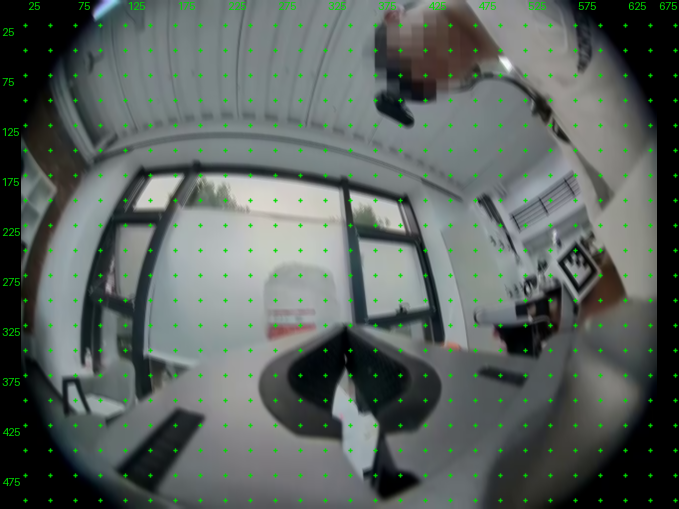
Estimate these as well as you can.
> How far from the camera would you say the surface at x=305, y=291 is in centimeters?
46.2 cm
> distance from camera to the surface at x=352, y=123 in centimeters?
126.3 cm
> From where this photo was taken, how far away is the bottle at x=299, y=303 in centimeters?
44.7 cm
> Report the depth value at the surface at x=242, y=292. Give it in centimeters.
93.3 cm
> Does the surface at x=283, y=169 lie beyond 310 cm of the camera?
no
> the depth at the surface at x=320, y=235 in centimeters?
130.7 cm
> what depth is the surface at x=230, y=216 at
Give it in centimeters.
110.1 cm
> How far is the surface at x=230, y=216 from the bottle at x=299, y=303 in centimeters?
116.2 cm
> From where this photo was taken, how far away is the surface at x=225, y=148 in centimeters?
107.6 cm
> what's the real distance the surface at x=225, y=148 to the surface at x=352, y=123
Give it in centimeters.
131.3 cm
